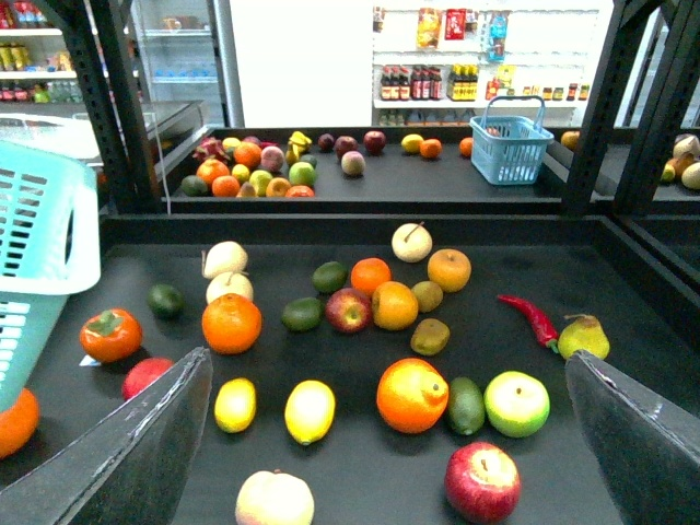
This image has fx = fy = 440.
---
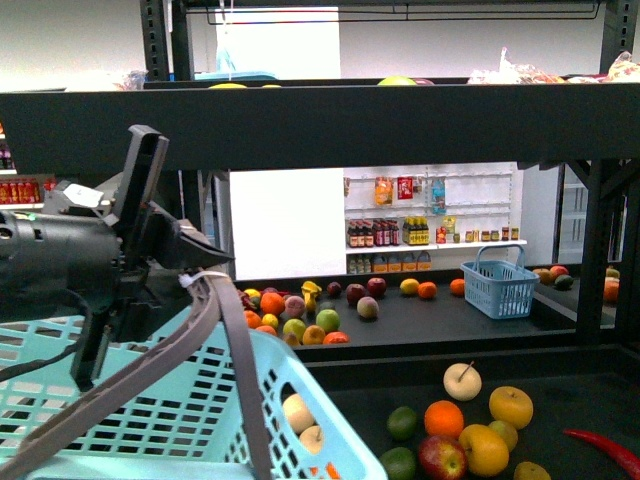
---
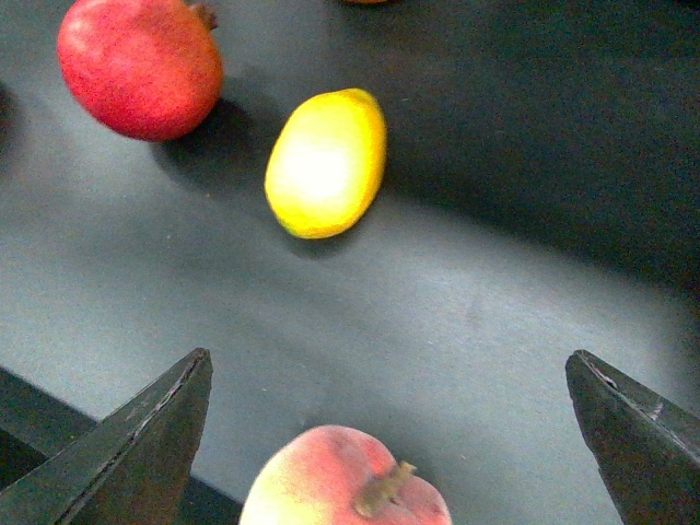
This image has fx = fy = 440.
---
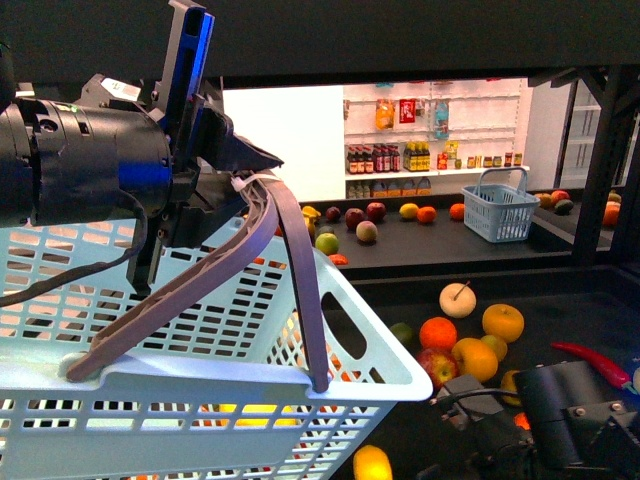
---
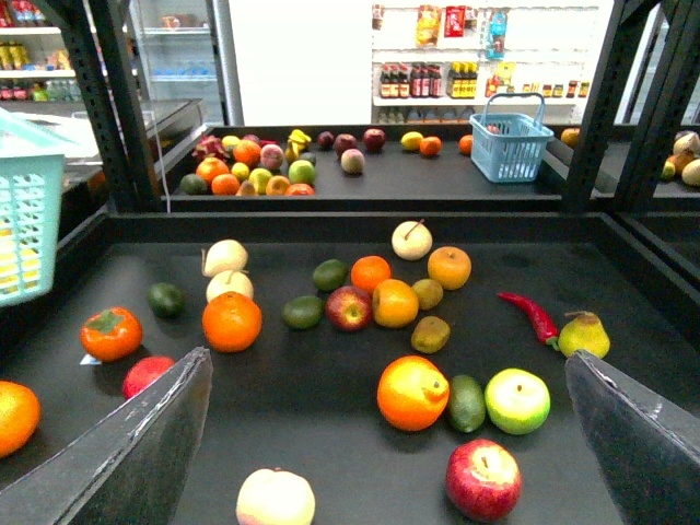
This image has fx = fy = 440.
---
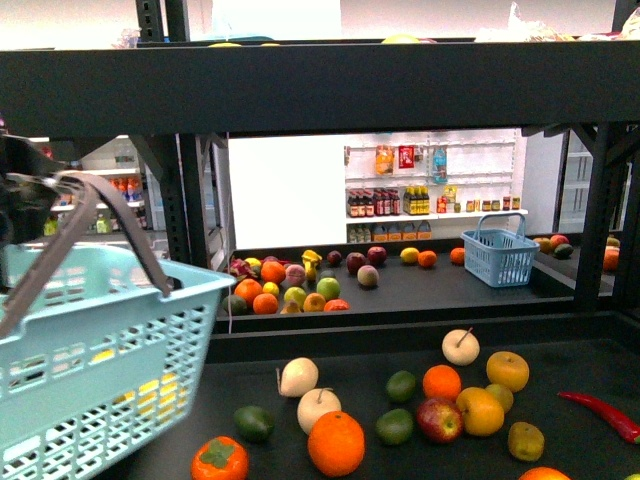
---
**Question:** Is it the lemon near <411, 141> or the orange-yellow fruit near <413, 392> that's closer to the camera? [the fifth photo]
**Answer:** orange-yellow fruit

